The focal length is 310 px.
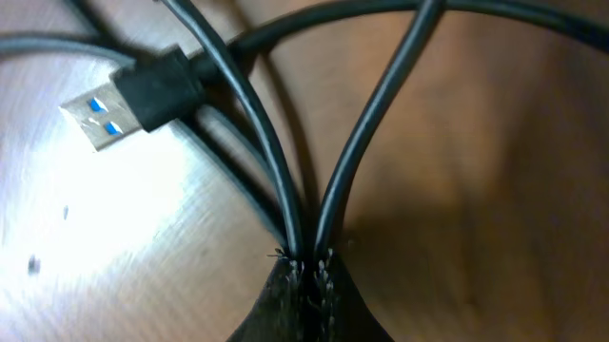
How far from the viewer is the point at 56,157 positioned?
9.5 cm

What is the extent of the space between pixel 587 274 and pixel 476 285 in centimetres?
3.3

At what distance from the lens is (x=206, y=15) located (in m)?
0.081

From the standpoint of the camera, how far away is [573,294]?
96mm

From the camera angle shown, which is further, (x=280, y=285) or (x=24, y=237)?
(x=24, y=237)

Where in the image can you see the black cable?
(378, 109)

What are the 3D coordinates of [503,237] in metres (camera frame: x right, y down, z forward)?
(0.061, 0.021, 0.093)

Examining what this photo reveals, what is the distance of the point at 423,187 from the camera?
0.295 feet

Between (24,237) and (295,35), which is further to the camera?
(24,237)

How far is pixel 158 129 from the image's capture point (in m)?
0.090

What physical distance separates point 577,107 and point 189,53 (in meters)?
0.105

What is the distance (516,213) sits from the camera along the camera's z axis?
9.0 cm

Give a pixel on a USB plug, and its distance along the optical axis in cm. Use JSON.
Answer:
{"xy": [106, 118], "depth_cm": 8.5}

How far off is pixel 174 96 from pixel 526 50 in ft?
0.302

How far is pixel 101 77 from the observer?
8.7cm

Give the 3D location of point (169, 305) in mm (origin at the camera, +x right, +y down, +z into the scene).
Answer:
(-46, 47, 107)

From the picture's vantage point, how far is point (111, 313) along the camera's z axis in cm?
11.0

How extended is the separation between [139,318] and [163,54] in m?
0.091
